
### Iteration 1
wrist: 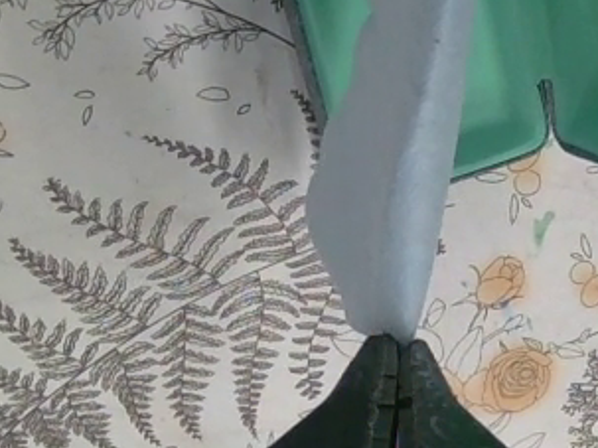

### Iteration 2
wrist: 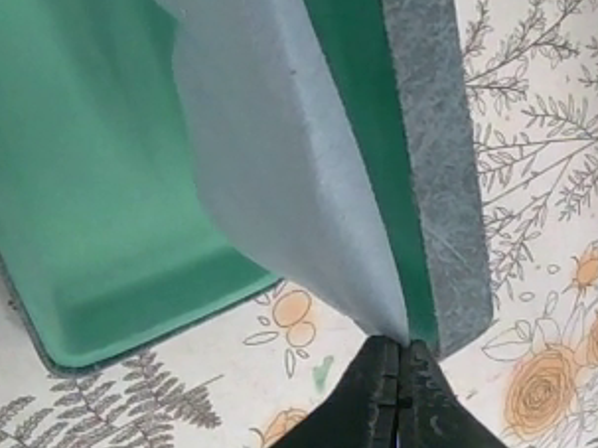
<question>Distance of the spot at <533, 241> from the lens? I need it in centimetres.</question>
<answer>Around 27.8 cm.</answer>
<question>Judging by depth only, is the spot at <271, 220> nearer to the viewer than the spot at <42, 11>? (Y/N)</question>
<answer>Y.</answer>
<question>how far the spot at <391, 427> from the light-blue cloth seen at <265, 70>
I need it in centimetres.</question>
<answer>Around 6.1 cm.</answer>
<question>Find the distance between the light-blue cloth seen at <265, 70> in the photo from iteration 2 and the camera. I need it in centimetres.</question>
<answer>Around 12.6 cm.</answer>
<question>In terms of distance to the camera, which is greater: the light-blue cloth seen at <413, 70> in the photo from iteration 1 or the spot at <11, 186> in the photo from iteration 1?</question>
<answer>The spot at <11, 186> in the photo from iteration 1.</answer>
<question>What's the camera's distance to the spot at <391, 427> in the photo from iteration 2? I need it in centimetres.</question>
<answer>Around 9.7 cm.</answer>
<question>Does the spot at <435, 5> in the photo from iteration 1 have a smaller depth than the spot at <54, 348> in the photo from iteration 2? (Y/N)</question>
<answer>Y.</answer>
